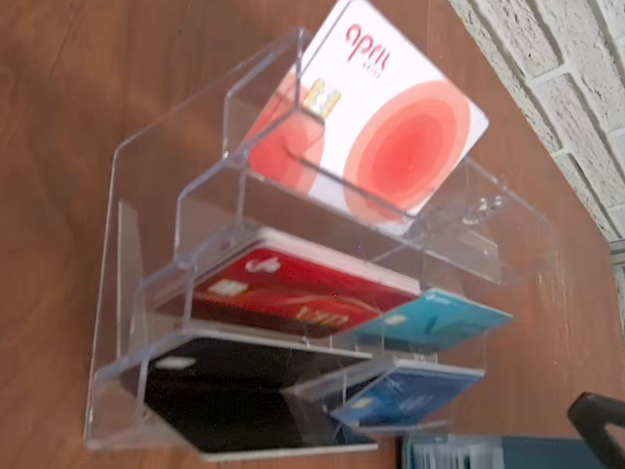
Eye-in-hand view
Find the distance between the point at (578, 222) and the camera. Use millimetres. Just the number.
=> 737
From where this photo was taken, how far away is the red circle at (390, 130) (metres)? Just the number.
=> 0.176
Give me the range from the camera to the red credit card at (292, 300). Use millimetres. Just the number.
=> 180
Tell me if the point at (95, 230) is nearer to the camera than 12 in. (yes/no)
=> yes
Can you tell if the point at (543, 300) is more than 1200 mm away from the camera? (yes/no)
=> no
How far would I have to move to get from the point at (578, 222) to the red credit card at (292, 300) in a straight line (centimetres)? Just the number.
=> 67.7
